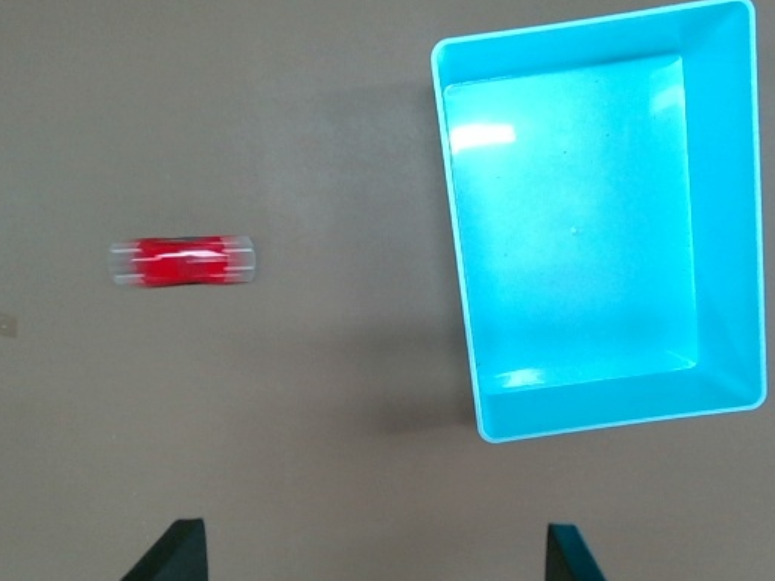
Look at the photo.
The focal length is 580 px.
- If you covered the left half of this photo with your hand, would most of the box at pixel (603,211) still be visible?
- yes
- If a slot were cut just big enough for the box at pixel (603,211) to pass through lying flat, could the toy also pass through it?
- yes
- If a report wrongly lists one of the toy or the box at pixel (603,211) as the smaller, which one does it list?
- the box
